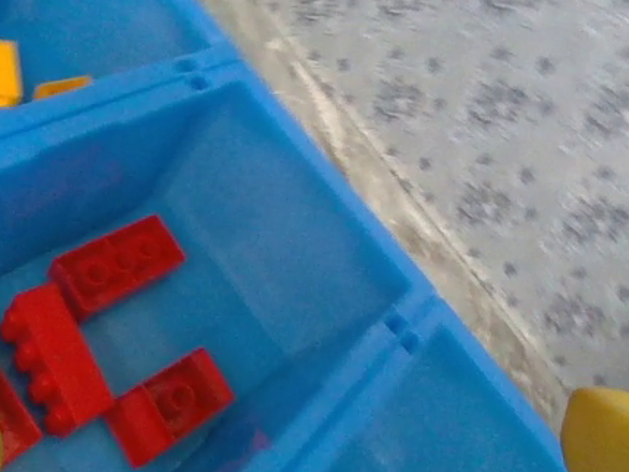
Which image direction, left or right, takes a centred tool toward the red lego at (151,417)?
left
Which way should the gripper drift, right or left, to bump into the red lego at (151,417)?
left
